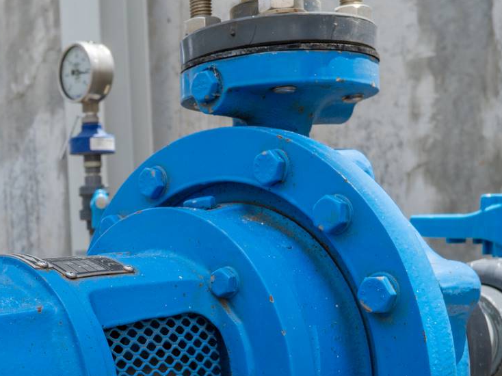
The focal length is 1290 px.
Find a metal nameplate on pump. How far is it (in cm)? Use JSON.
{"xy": [76, 265], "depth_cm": 92.6}
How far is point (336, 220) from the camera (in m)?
0.94
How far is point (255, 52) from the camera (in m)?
1.00
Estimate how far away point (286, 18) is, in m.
0.99
